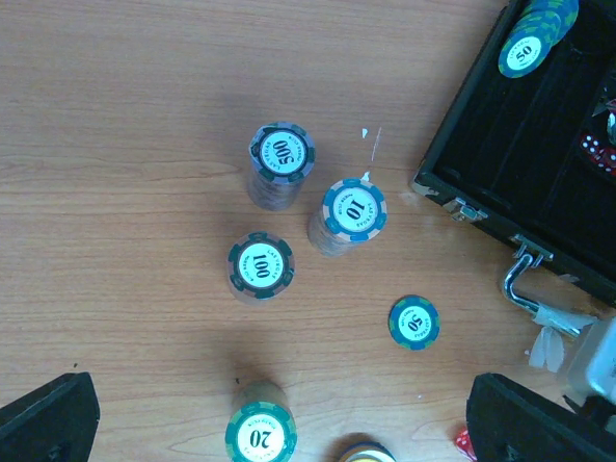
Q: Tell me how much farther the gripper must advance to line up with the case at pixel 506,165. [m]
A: Approximately 0.244 m.
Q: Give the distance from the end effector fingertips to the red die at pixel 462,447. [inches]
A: Approximately 10.6 in.
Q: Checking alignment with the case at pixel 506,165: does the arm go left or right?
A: Right.
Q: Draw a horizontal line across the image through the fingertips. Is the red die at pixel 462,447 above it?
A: No.
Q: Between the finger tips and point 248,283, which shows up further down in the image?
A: The finger tips.
